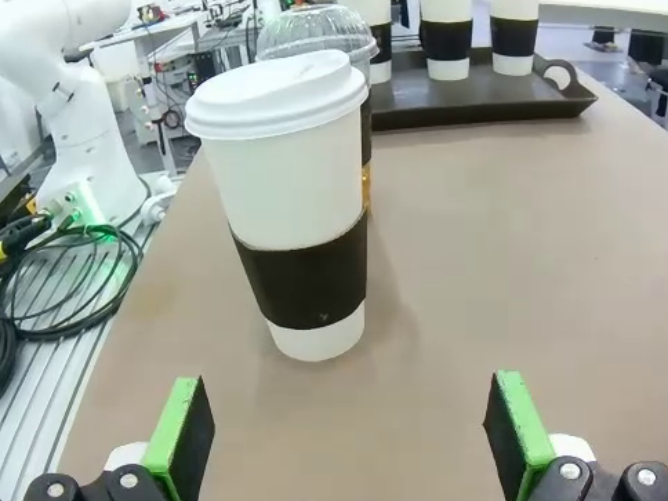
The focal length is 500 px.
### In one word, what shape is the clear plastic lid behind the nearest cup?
Dome

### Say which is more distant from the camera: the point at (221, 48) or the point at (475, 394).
point at (221, 48)

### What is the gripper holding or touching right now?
Nothing, its jaws are empty.

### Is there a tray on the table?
Yes, there is.

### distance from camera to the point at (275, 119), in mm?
199

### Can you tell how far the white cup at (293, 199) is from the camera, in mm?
227

